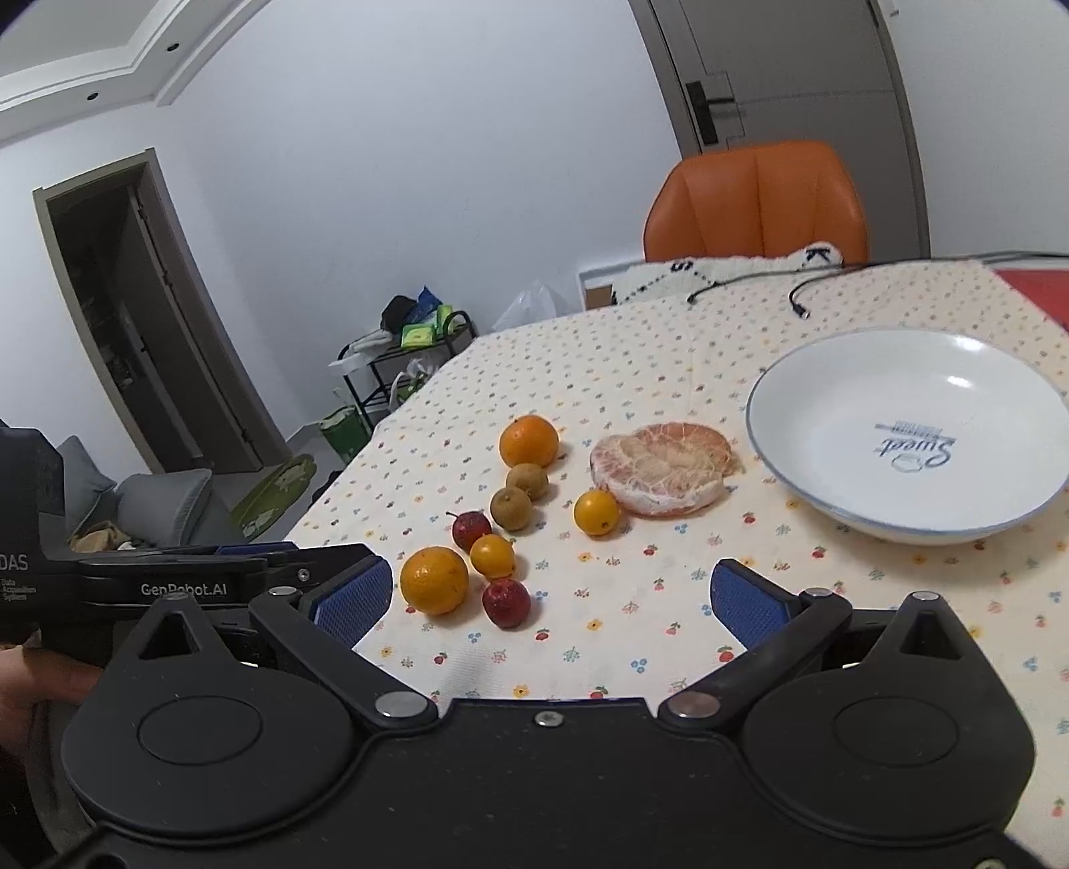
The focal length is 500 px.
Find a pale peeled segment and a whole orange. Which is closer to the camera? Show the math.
Pale peeled segment: at (666, 468), depth ≈ 28.9 cm
Whole orange: at (528, 438), depth ≈ 34.9 cm
Depths: 28.9 < 34.9
Closer to the camera: pale peeled segment
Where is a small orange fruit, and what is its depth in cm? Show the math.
Pixel: (595, 514)
Opposite edges: (580, 529), (613, 496)
Apparent size = √((613 − 580)² + (529 − 496)²) = 47 px
Actual size ≈ 2.5 cm
Depth = focal length × actual size ÷ apparent size = 500 × 2.5 ÷ 47 = 26.6 cm
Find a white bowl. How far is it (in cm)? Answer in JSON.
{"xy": [914, 436], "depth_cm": 24.4}
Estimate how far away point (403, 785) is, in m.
0.042
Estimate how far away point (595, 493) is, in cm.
28.0
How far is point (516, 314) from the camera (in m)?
1.748
